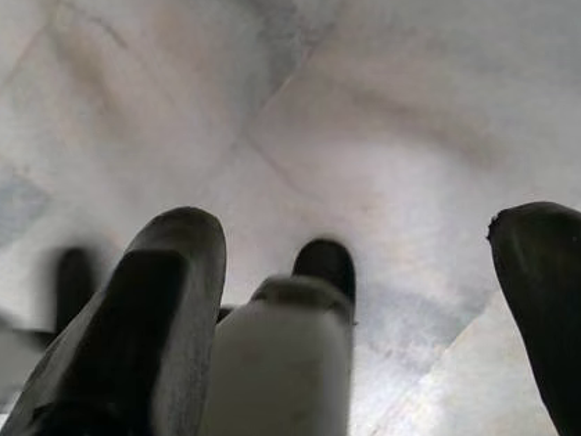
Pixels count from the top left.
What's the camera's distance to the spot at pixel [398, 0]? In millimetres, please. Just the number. 604
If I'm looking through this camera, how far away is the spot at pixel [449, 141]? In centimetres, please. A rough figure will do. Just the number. 61
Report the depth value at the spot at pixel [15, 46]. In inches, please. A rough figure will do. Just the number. 27
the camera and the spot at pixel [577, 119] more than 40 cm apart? yep
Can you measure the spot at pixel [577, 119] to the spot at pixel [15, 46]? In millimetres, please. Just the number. 659
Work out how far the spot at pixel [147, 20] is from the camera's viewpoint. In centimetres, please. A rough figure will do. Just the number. 65
